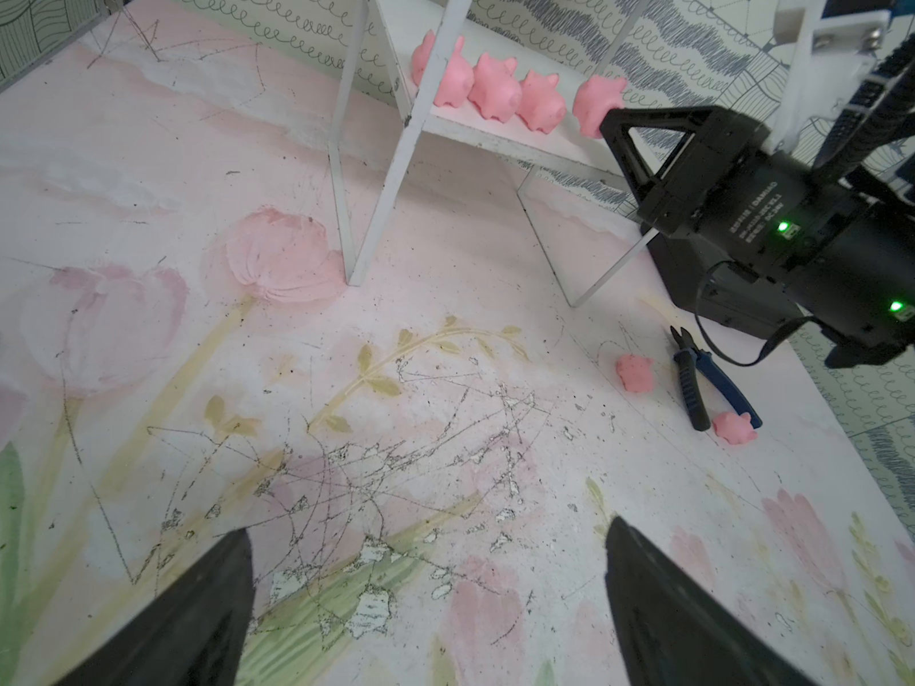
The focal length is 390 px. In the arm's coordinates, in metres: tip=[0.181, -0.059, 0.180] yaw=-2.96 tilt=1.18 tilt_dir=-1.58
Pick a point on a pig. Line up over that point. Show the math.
Pig: pixel (597, 98)
Spot straight below the gripper: (309, 614)
Offset right in the image ≈ 0.120 m
Offset up in the image ≈ 0.285 m
Image right, in the arm's axes = (cos(yaw), sin(yaw)) = (cos(-2.96), sin(-2.96)) = (-0.984, -0.181)
Image up, in the arm's axes = (-sin(yaw), cos(yaw)) = (0.181, -0.984)
Move = offset right · image right + offset up · image up = 0.120 · (-0.984, -0.181) + 0.285 · (0.181, -0.984) = (-0.066, -0.302) m
Goal = tip + move = (0.181, -0.059) + (-0.066, -0.302) = (0.115, -0.361) m
Length of the move = √((-0.066)² + (-0.302)²) = 0.309 m
Lined up already (within 0.02 m)? 0.309 ≥ 0.02, so no
